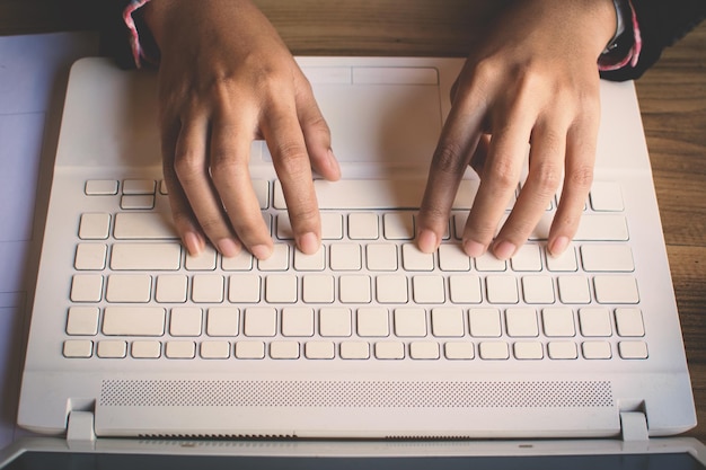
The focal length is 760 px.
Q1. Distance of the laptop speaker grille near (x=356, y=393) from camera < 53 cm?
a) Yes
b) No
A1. a

